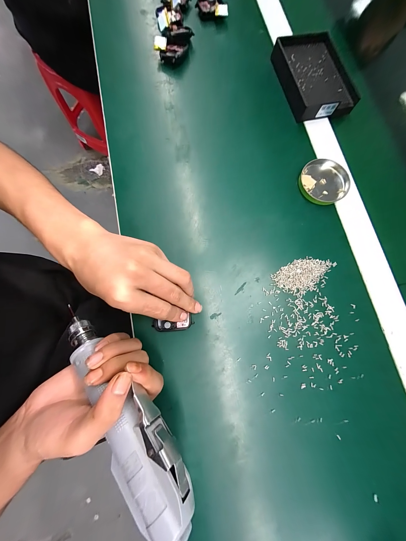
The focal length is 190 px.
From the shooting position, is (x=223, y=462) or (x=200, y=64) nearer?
(x=223, y=462)

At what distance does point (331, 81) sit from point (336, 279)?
30.9cm

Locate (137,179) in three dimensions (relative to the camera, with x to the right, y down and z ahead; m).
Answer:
(-0.093, -0.129, 0.261)

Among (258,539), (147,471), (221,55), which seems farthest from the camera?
(221,55)

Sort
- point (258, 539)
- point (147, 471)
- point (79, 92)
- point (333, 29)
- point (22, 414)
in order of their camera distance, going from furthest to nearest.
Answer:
point (333, 29)
point (79, 92)
point (258, 539)
point (22, 414)
point (147, 471)

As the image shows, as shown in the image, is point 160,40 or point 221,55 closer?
point 160,40

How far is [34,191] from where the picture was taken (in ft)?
0.663

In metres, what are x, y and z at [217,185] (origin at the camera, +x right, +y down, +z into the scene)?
(0.022, -0.124, 0.270)

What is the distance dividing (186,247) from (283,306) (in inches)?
5.72

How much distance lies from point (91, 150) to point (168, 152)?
1137 mm

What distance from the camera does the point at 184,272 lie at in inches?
7.21

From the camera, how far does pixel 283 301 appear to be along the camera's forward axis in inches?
9.15

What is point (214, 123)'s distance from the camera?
0.943 feet

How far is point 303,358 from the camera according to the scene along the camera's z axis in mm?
219

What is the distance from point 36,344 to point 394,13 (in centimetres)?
154.9

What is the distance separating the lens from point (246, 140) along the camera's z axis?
291mm

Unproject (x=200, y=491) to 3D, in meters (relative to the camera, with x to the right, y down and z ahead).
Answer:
(-0.003, 0.232, 0.194)

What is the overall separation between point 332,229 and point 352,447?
0.836ft

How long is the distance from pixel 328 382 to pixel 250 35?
554 mm

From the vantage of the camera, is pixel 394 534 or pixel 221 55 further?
pixel 221 55

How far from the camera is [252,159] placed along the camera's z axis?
0.943 feet

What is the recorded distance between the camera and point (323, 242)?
24.6 centimetres

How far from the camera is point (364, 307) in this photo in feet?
0.763
